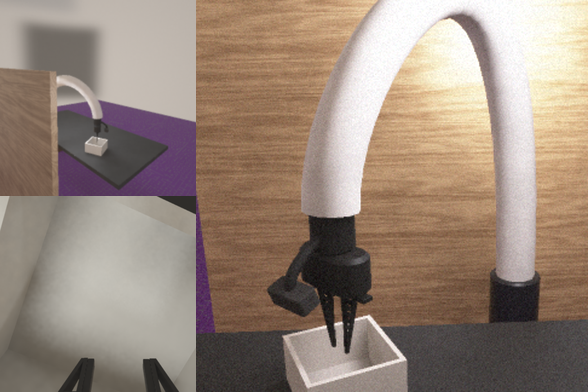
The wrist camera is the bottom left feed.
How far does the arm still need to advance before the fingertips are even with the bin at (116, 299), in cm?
5.9 centimeters in the pointing direction.
